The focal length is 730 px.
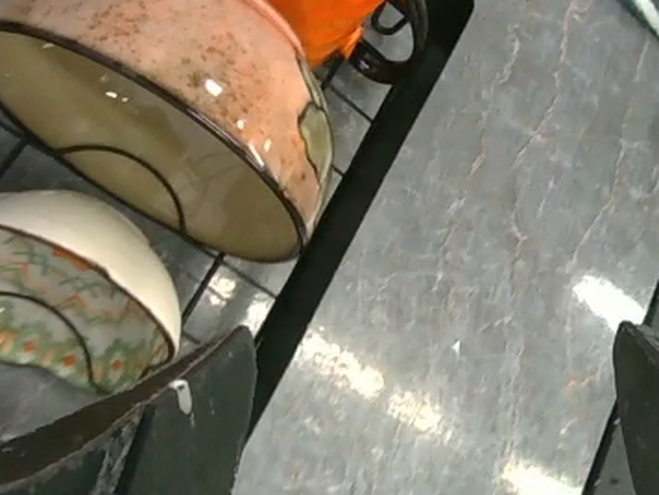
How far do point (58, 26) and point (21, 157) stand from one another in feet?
0.42

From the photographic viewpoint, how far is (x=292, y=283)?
36.7 cm

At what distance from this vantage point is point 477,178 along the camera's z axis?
428 mm

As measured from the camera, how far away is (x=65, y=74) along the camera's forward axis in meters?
0.28

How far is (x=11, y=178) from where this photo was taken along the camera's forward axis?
324 millimetres

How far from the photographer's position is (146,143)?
31.3 centimetres

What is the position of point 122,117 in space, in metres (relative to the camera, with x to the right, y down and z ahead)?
(-0.082, -0.052, 0.306)

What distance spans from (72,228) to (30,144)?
3.93 inches

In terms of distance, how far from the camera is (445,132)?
0.42 m

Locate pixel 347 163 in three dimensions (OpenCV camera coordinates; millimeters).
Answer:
(11, -45, 388)

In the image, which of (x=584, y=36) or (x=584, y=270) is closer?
(x=584, y=270)

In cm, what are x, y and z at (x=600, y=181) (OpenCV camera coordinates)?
(18.4, -4.5, 47.3)

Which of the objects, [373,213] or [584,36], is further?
[584,36]

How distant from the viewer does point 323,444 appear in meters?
0.36

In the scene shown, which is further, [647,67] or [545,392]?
[647,67]

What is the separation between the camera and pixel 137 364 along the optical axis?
31.5cm

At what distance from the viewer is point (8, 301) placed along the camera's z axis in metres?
0.31

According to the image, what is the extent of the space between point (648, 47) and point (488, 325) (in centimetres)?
26.7

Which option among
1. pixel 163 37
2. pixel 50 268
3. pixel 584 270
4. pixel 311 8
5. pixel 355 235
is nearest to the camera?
pixel 163 37

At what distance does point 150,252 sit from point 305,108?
82 mm

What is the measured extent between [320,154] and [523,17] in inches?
11.01

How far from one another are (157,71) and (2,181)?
0.14m

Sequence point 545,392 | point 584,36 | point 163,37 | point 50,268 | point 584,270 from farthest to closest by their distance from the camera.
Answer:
point 584,36, point 584,270, point 545,392, point 50,268, point 163,37
